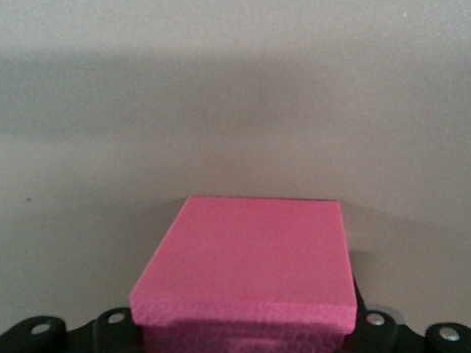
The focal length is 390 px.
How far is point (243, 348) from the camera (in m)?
0.105
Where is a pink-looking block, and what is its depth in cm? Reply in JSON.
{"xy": [243, 296], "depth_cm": 10.1}
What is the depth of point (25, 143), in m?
0.148
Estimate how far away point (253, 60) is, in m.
0.135
